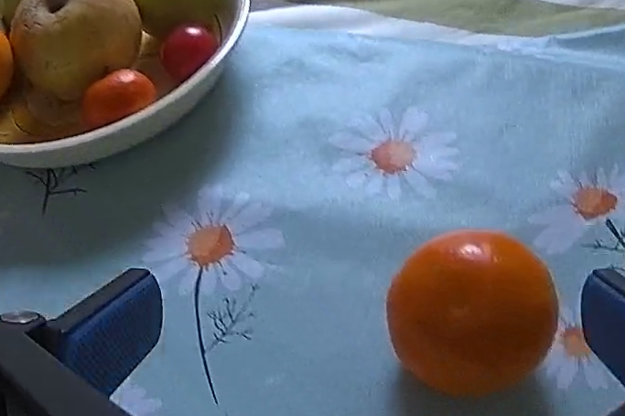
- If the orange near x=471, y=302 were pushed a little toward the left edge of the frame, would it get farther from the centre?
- no
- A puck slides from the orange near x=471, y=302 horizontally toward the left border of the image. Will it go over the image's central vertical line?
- yes
